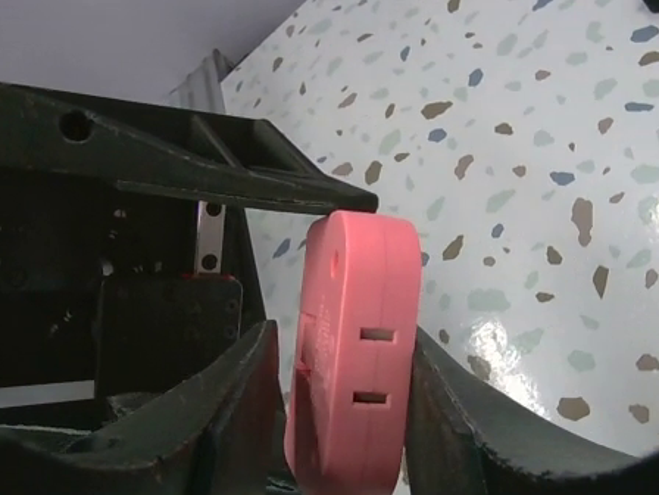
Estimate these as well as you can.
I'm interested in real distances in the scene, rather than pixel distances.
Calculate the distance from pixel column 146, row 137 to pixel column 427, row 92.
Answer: Straight line: 34.0 cm.
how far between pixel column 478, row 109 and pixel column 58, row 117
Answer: I get 32.1 cm.
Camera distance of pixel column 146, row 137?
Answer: Maybe 15.3 cm.
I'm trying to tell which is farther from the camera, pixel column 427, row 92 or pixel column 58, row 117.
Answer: My answer is pixel column 427, row 92.
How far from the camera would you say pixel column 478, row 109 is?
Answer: Around 41.3 cm.
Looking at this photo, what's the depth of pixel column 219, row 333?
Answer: Approximately 21.0 cm.
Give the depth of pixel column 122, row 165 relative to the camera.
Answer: It's 15.2 cm away.
